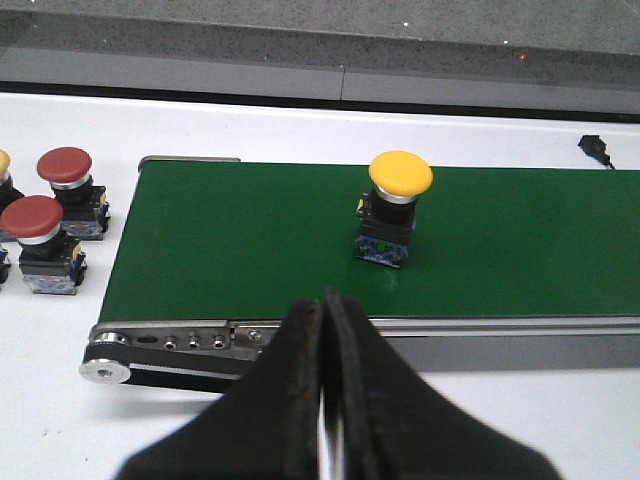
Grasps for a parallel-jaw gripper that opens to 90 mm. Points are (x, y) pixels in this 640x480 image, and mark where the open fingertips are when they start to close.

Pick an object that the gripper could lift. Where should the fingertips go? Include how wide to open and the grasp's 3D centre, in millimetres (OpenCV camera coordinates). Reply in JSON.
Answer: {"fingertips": [[347, 191], [438, 214]], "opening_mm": 60, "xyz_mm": [46, -10, 316]}

